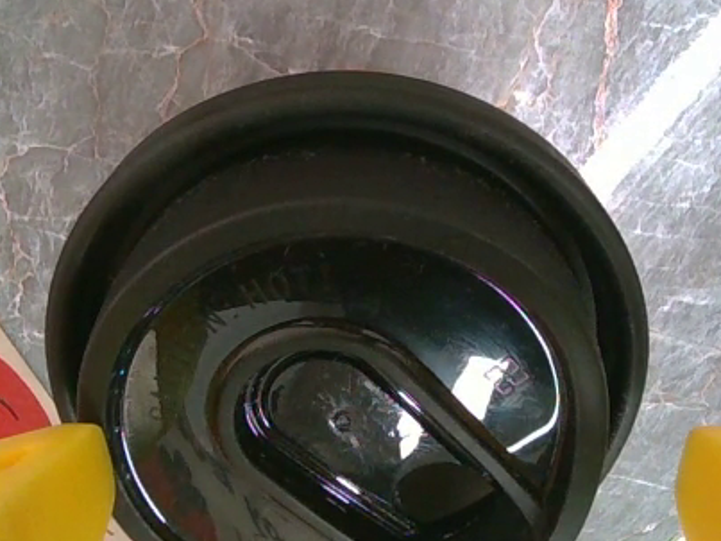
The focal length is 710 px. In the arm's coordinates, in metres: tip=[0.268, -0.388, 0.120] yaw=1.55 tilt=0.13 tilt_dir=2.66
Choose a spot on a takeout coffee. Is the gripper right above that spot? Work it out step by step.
Takeout coffee: at (347, 373)
Going straight down, the gripper lands at: (390, 430)
Error right in the picture ≈ -0.006 m
Error up in the picture ≈ 0.009 m
Picture right, in the arm's axes = (cos(yaw), sin(yaw)) = (cos(1.55), sin(1.55)) = (0.021, 1.000)
Picture up, in the arm's axes = (-sin(yaw), cos(yaw)) = (-1.000, 0.021)
Move = error right * picture right + error up * picture up = -0.006 * (0.021, 1.000) + 0.009 * (-1.000, 0.021) = (-0.009, -0.006) m
Target = tip + move = (0.268, -0.388) + (-0.009, -0.006) = (0.259, -0.394) m
Length of the move = sqrt((-0.009)^2 + (-0.006)^2) = 0.011 m
Lined up (within 0.02 m)? 0.011 < 0.02, so yes
